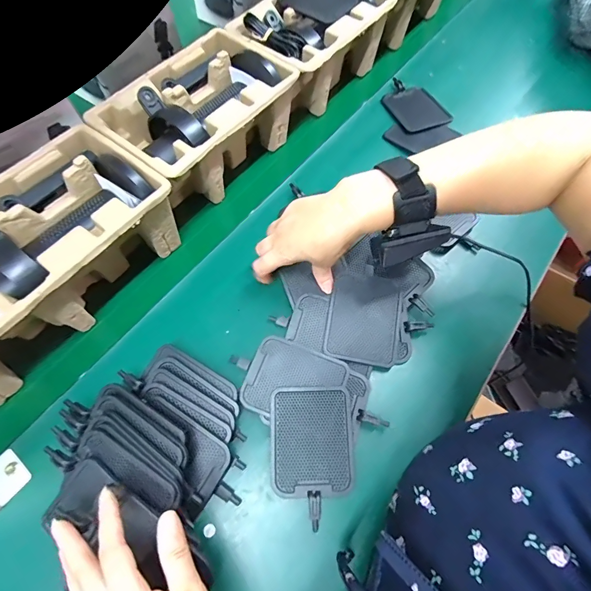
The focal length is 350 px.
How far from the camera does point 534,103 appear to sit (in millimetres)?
641

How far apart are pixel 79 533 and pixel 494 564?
0.297 metres

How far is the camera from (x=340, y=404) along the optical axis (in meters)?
0.360

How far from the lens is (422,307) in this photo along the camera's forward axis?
40.6cm

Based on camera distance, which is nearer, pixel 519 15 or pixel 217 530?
pixel 217 530

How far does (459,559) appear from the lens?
0.177 meters

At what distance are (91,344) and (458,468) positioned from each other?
396 millimetres

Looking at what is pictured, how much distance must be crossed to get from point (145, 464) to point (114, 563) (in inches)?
2.77

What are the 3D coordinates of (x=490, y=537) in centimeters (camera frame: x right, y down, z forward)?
(9.6, 11.9, 17.3)

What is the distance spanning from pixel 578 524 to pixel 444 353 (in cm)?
29.2

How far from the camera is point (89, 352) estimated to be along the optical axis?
0.410 meters

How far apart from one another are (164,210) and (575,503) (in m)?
0.405

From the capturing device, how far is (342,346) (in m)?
0.384

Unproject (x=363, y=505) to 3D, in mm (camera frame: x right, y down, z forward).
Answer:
(64, 198, 332)

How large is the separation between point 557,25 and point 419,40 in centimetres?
25.8

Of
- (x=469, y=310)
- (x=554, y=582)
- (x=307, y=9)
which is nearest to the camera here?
(x=554, y=582)

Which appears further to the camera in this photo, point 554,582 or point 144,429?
point 144,429

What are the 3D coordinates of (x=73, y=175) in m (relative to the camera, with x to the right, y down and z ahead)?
(-0.237, -0.129, 0.377)

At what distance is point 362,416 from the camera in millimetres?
356

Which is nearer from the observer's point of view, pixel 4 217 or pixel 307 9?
pixel 4 217

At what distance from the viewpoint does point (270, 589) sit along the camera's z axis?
0.309 m

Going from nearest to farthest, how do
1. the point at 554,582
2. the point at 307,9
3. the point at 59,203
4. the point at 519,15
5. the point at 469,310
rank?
1. the point at 554,582
2. the point at 59,203
3. the point at 469,310
4. the point at 307,9
5. the point at 519,15

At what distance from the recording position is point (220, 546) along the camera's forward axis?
1.051 feet
